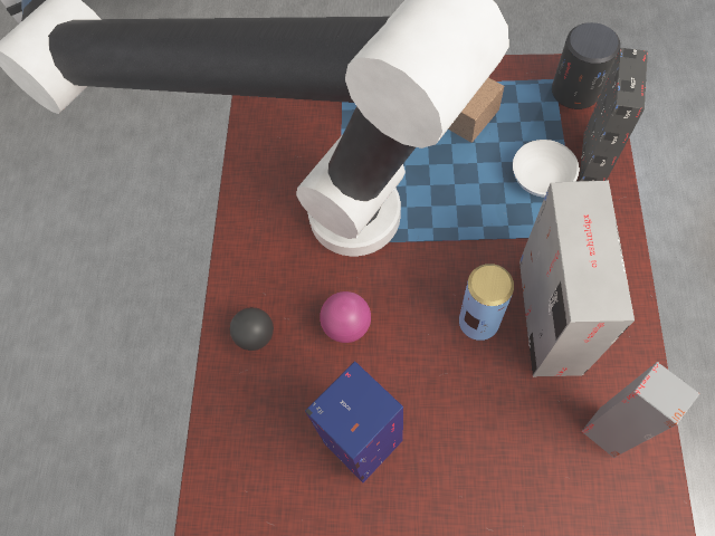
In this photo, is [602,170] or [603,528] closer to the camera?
[603,528]

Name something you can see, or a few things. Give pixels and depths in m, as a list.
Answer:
- box (574, 279): 0.685 m
- bowl (544, 165): 0.979 m

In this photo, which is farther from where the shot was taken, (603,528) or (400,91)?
(603,528)

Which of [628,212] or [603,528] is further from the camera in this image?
[628,212]

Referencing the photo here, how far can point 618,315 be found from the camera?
667 millimetres

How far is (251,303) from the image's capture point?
0.92 metres

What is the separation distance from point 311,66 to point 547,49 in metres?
1.58

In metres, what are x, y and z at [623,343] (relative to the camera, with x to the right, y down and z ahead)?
(0.347, 0.098, 0.869)

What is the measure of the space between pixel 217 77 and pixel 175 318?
112.3 centimetres

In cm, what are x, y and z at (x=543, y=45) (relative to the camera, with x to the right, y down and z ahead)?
(55.4, -66.4, 198.8)

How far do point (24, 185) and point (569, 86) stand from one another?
1.55 m

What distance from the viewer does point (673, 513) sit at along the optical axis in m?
0.78

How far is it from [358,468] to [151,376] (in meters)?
1.06

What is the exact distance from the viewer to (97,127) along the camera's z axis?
1957mm

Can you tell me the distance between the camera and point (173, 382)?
1625 mm

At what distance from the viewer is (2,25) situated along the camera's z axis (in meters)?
2.15

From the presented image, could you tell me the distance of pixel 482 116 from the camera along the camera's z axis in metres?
0.97

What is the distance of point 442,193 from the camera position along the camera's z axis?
974mm
